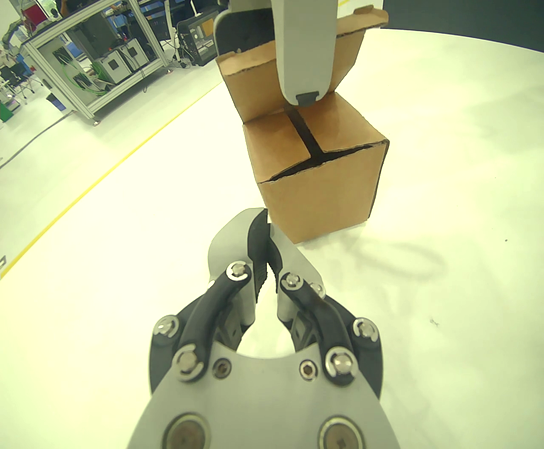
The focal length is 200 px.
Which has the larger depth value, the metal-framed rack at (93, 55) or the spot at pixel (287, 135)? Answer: the metal-framed rack at (93, 55)
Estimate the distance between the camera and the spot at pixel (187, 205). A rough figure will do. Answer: 256 mm
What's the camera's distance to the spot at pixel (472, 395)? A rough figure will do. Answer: 106 mm
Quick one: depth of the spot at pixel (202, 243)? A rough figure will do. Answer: 219 mm
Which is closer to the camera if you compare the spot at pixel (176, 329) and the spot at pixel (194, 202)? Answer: the spot at pixel (176, 329)
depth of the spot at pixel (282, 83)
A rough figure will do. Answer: 85 mm
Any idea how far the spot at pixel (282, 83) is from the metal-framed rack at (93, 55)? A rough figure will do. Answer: 3644 mm
